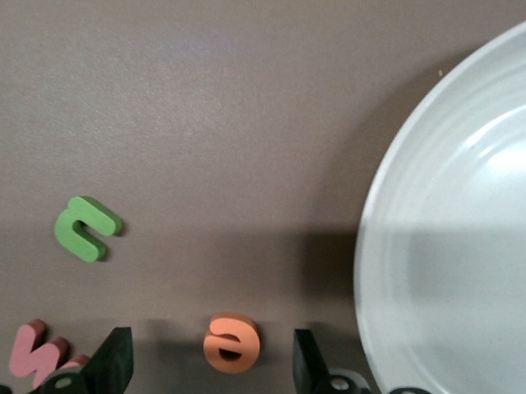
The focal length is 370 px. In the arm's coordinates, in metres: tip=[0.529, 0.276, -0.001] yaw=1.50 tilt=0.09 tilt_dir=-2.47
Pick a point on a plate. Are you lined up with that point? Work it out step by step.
Plate: pixel (447, 262)
Going straight down, the gripper lands at: (215, 345)
Error right in the image ≈ 0.101 m
Error up in the image ≈ 0.037 m
Image right, in the arm's axes = (cos(yaw), sin(yaw)) = (cos(1.50), sin(1.50)) = (0.071, 0.997)
Image up, in the arm's axes = (-sin(yaw), cos(yaw)) = (-0.997, 0.071)
Move = error right × image right + error up × image up = 0.101 × (0.071, 0.997) + 0.037 × (-0.997, 0.071) = (-0.030, 0.103) m
New position = tip + move = (0.529, 0.276) + (-0.030, 0.103) = (0.499, 0.379) m
Length of the move = √((-0.030)² + 0.103²) = 0.107 m
Lined up (within 0.02 m)? 0.107 ≥ 0.02, so no
